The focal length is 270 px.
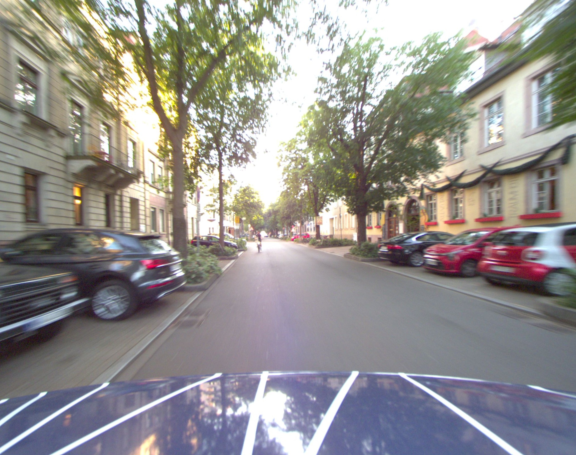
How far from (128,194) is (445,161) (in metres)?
17.8

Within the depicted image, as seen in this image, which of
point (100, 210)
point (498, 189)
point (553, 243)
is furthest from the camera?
point (498, 189)

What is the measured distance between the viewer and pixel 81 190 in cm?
1167

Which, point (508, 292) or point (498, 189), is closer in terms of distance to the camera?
point (508, 292)

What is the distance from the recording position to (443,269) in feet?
28.7

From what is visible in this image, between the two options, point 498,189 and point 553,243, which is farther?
point 498,189

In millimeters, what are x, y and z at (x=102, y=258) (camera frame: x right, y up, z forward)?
(-3346, -552, 4445)

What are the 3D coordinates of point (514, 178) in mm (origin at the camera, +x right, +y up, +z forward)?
(10163, 2147, 13163)

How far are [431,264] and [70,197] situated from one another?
561 inches

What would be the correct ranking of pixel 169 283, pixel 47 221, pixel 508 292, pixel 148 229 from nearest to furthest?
pixel 169 283 < pixel 508 292 < pixel 47 221 < pixel 148 229

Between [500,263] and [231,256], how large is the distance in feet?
42.4

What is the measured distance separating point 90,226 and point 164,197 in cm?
1018

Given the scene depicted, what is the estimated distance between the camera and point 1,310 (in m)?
2.44

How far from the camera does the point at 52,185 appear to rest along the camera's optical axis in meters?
9.53

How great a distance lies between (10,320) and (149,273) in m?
2.10

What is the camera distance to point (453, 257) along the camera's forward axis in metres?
8.60

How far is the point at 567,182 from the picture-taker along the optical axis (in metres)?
11.1

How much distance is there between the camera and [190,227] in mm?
29069

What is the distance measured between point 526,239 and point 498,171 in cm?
933

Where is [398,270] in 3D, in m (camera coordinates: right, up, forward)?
(4.37, -1.75, 11.08)

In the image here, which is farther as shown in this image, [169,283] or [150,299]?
[169,283]

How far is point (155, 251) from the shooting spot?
16.5 feet

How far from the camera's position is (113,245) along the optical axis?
4.55 metres
